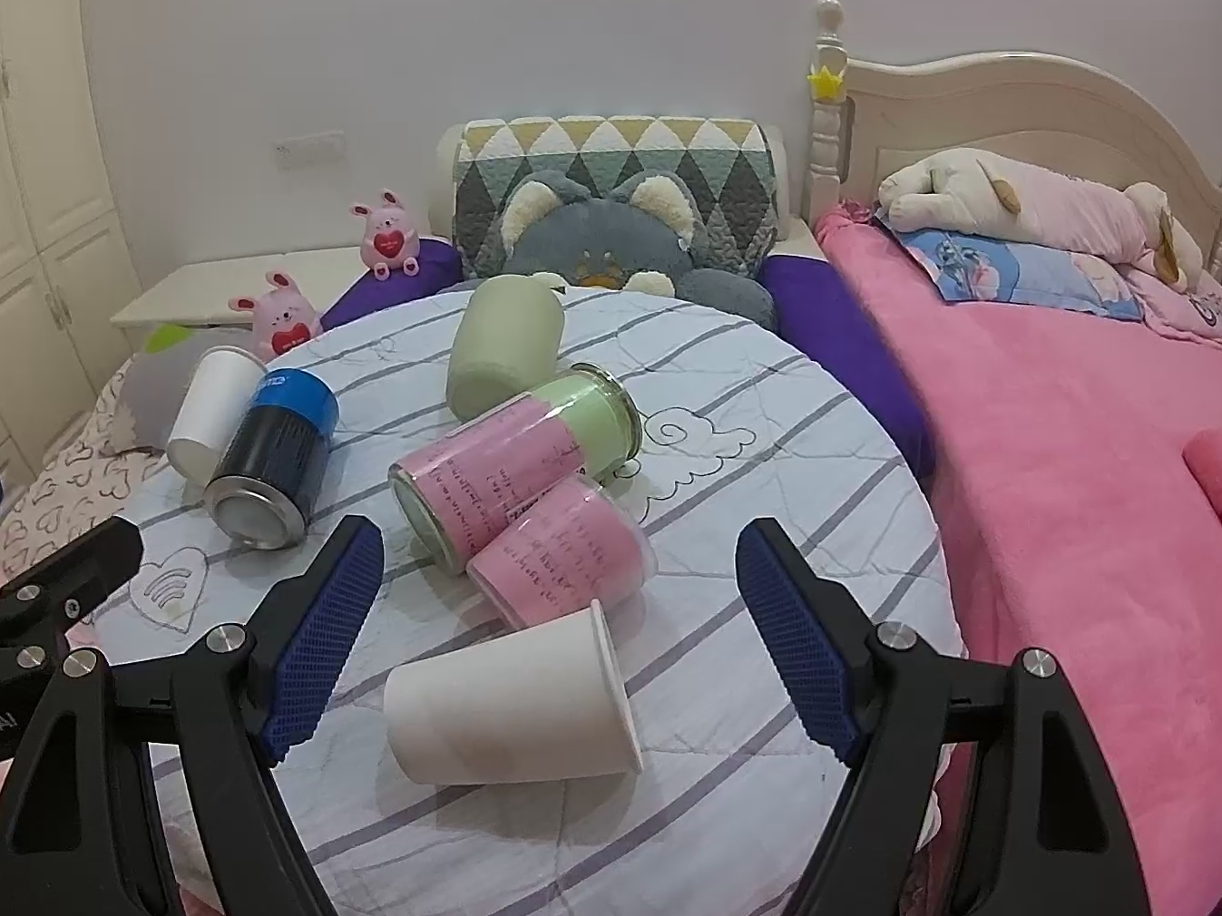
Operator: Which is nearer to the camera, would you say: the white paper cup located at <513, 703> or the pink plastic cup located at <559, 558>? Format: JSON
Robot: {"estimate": "white paper cup"}
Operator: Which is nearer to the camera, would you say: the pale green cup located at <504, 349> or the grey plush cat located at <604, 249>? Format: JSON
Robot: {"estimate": "pale green cup"}
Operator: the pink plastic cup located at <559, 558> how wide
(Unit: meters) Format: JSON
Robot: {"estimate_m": 0.069}
